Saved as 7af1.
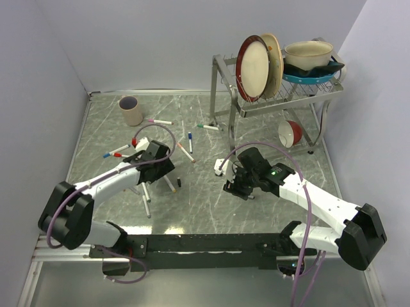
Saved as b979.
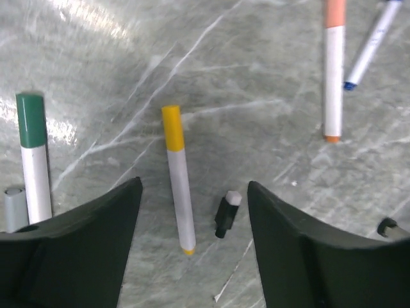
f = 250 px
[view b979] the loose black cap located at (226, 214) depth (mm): 205
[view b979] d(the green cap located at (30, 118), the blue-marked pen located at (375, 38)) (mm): 254
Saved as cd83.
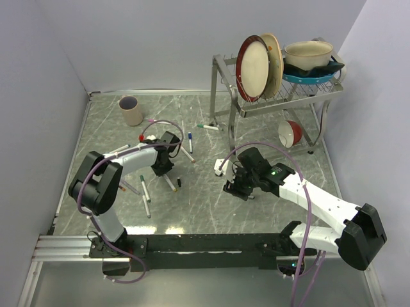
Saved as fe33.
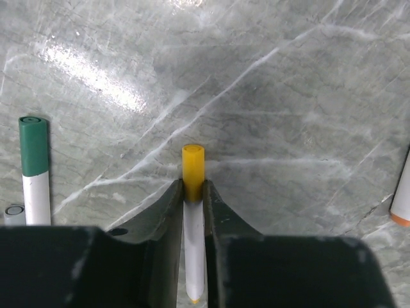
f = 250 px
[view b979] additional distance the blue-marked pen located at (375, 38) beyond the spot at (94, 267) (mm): 111
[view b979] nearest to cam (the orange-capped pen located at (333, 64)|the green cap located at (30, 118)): green cap
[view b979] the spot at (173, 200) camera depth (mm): 198
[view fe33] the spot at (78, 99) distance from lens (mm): 128
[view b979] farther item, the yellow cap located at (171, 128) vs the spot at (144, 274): spot at (144, 274)
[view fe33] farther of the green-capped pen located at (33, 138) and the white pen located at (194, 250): white pen
